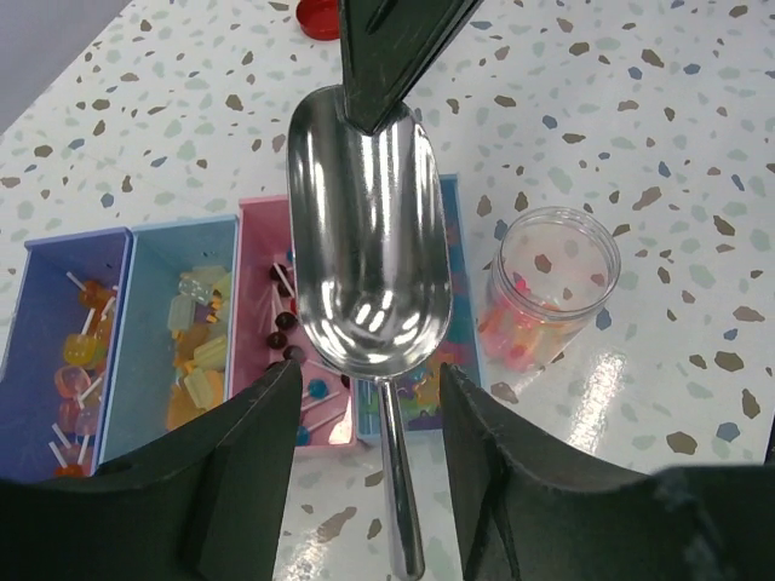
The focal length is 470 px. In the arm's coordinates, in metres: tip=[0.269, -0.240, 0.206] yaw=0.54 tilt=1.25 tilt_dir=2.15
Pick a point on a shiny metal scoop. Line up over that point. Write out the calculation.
Shiny metal scoop: pixel (367, 212)
Where the gripper would land: (378, 387)
Error right in the image ~ -0.002 m
Error up in the image ~ 0.064 m
Image right, in the arm's axes = (cos(yaw), sin(yaw)) = (cos(0.54), sin(0.54)) = (0.858, 0.514)
Image up, in the arm's axes = (-sin(yaw), cos(yaw)) = (-0.514, 0.858)
Move = error right * image right + error up * image up = -0.002 * (0.858, 0.514) + 0.064 * (-0.514, 0.858) = (-0.035, 0.054) m
Goal = tip + move = (0.269, -0.240) + (-0.035, 0.054) = (0.234, -0.186) m
Length of the move = sqrt((-0.035)**2 + 0.054**2) = 0.064 m
Lined up before moving (within 0.02 m)? 0.064 >= 0.02, so no
